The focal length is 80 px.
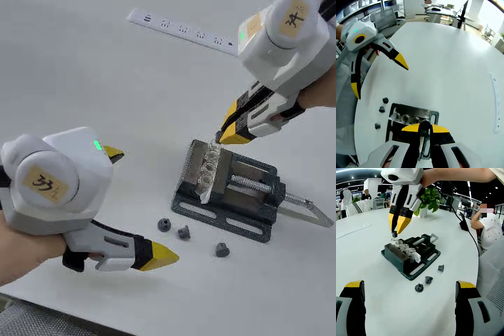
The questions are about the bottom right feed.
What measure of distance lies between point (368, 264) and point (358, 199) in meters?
3.39

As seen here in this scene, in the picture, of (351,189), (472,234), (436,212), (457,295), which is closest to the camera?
(457,295)

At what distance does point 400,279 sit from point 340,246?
0.31 meters

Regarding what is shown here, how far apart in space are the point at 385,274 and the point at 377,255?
8.2 cm

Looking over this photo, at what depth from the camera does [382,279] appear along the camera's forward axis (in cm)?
16.7

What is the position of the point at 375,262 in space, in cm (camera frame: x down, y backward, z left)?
(3.2, -20.2, 12.4)

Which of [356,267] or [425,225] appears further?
[425,225]

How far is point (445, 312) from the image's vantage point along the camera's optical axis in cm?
12.6

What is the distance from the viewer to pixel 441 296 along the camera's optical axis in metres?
0.16

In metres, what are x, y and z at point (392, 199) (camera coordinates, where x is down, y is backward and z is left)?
(-0.137, -0.167, 0.069)

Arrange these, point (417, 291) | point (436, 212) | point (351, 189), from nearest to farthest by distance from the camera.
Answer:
point (417, 291), point (436, 212), point (351, 189)

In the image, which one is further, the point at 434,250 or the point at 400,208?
the point at 434,250

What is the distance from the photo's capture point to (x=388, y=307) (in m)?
0.12

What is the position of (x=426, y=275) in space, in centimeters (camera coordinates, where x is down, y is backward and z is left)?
(6.0, -20.0, -1.7)

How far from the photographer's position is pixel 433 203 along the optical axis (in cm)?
58.4

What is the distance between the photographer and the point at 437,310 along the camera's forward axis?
0.13 m

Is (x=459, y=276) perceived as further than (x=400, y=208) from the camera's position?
Yes

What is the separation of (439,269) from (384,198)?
355.2 cm

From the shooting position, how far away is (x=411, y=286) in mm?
168

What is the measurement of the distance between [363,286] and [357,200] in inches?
134.14

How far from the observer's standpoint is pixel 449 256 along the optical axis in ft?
0.90

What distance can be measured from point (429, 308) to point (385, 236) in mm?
317

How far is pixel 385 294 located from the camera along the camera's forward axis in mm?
140
